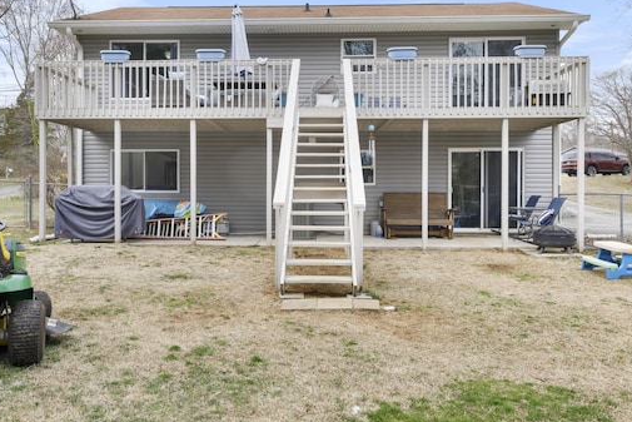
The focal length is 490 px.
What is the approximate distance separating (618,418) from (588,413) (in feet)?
0.50

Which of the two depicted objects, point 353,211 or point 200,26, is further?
point 200,26

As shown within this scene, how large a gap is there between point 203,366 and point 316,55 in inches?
356

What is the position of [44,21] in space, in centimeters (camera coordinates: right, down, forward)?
(-1287, -896, 2226)

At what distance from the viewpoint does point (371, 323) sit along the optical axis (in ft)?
15.4

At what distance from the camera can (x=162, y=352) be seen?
3851 millimetres

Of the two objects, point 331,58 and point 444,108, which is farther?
point 331,58

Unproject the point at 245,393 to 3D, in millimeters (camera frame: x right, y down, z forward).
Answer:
(-452, 1170, 3153)

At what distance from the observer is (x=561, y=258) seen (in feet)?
27.4

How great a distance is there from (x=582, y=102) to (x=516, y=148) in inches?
97.4

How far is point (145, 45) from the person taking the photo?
36.8ft

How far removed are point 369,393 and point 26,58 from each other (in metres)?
25.3

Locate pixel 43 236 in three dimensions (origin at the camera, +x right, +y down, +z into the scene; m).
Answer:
(-5.42, 0.49, 9.50)

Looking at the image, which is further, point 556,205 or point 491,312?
point 556,205

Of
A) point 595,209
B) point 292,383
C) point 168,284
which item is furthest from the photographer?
point 595,209

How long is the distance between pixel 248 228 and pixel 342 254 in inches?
144

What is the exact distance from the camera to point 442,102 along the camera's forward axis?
32.8 feet

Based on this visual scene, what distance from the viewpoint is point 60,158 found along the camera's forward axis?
18.6 metres

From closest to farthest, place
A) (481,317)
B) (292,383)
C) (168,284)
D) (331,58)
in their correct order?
(292,383), (481,317), (168,284), (331,58)

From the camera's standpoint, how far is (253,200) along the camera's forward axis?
1143 cm

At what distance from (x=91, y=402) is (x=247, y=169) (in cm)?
870

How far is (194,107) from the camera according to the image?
9208mm

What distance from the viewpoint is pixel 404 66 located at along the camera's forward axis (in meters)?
9.52
